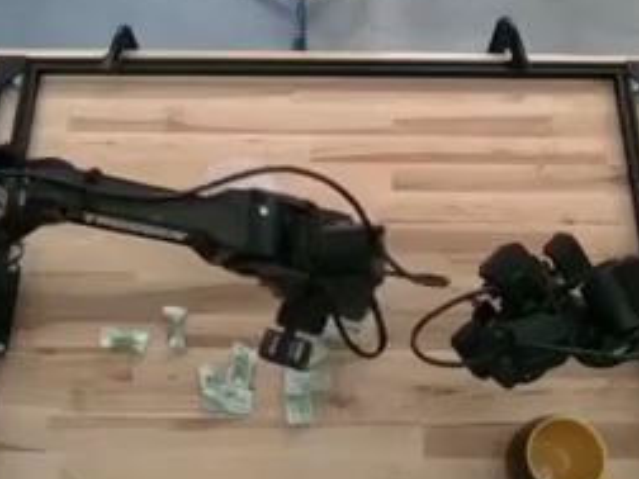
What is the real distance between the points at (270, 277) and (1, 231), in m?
0.24
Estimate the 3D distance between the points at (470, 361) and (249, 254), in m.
0.30
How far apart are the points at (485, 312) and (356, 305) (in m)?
0.16
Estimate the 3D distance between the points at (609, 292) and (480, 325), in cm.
17.3
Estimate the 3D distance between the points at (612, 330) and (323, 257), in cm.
27.3
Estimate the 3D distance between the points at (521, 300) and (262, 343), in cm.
28.0
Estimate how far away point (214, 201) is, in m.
0.73
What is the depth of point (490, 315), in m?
0.91
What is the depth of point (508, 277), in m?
0.85
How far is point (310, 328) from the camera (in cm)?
88.3
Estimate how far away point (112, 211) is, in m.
0.69
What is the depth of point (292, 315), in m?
0.89
